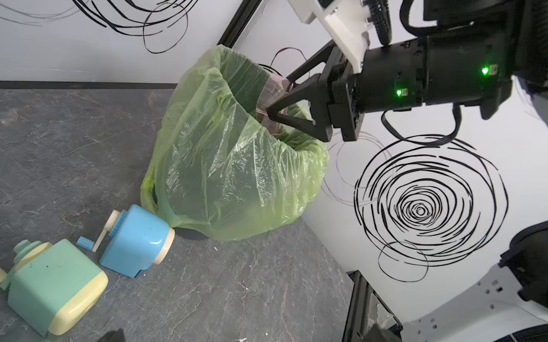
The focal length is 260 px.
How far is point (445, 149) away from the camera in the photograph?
25.82 inches

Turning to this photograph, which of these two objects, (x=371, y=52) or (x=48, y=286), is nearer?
(x=48, y=286)

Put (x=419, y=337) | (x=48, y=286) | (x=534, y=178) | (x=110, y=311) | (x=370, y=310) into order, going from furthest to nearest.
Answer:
(x=370, y=310) → (x=534, y=178) → (x=419, y=337) → (x=110, y=311) → (x=48, y=286)

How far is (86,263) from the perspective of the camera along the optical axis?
23.6cm

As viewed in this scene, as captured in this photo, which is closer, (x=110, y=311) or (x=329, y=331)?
(x=110, y=311)

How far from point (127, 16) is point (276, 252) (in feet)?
1.78

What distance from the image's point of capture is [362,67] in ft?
0.88

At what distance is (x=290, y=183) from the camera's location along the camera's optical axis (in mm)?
323

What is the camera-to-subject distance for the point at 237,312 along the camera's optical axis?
0.42 m

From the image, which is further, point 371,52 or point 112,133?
point 112,133

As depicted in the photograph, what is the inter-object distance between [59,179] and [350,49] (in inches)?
15.78

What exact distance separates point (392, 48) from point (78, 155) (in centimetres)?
44.3

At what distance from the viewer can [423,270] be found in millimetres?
732

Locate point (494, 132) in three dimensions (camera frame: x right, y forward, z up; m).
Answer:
(0.464, 0.619, 0.073)

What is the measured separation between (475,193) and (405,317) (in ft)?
1.26

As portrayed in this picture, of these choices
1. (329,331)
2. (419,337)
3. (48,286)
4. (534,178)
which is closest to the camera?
(48,286)

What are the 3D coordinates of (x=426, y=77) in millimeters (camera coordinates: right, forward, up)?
(126, 242, 73)

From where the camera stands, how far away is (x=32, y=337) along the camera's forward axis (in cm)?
22.7

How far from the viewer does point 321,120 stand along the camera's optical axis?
0.923 feet

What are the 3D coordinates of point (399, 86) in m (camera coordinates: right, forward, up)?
(0.110, 0.255, 0.069)

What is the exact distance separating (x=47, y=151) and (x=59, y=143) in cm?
2.5

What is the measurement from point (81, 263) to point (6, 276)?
0.255ft

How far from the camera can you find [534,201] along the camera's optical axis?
620 millimetres
